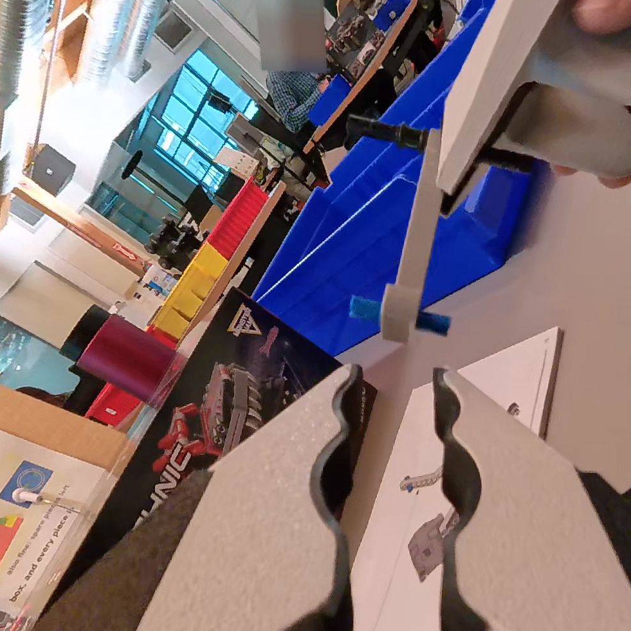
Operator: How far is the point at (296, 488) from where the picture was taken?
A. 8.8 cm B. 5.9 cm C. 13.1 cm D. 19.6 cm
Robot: A.
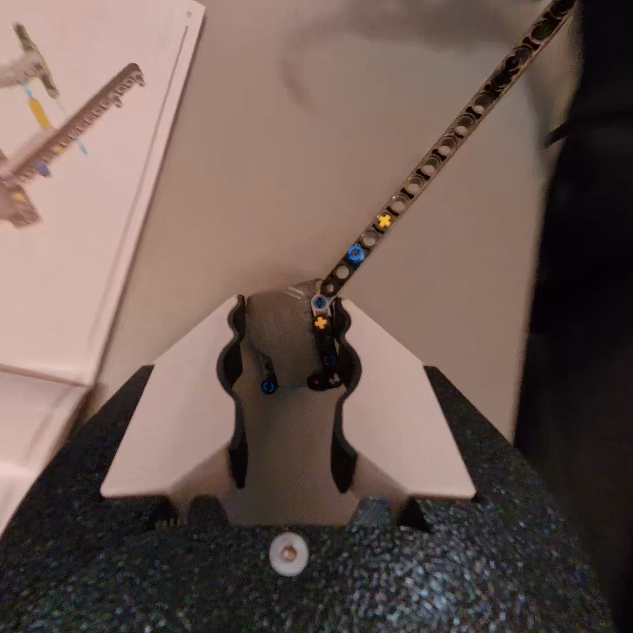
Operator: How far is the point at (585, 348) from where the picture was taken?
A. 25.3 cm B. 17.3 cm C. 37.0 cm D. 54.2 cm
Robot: A.
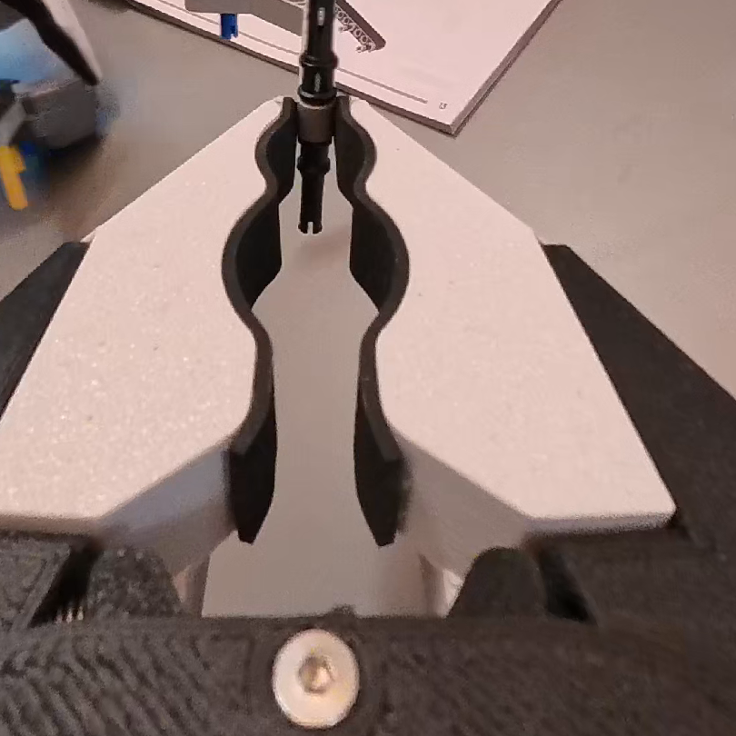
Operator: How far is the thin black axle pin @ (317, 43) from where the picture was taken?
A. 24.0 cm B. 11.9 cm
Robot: B.
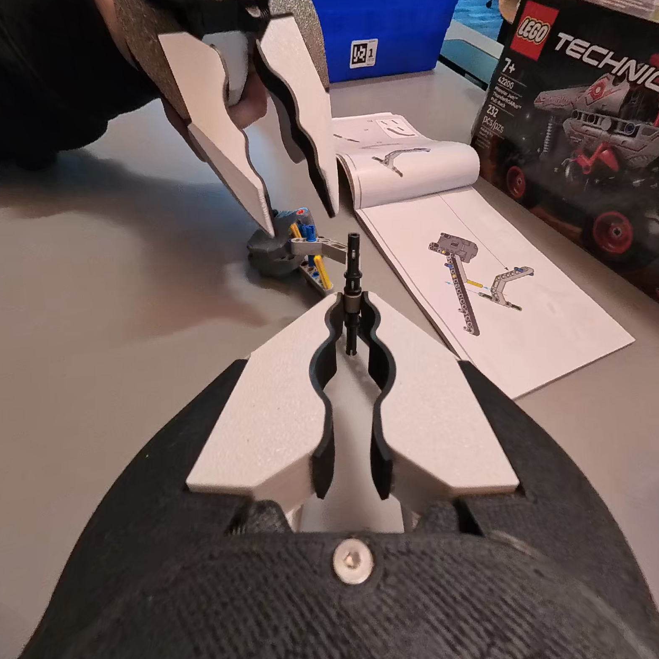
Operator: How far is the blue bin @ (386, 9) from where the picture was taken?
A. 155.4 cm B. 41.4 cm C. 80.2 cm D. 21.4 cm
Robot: B.
